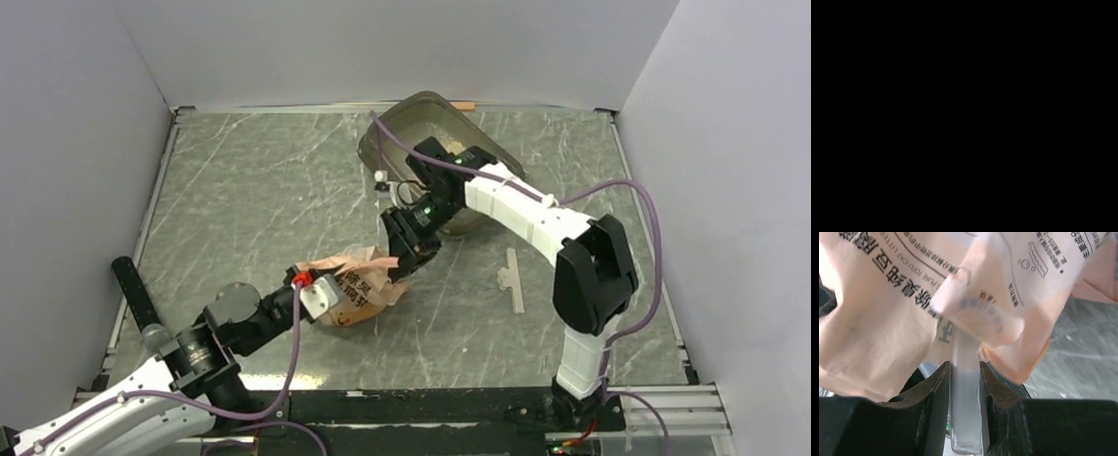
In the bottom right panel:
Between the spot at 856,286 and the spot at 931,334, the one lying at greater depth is the spot at 931,334.
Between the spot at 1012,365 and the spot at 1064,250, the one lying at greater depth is the spot at 1012,365.
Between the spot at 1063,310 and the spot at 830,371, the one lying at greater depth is the spot at 1063,310.
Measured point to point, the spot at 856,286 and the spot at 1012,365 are 11.1 cm apart.
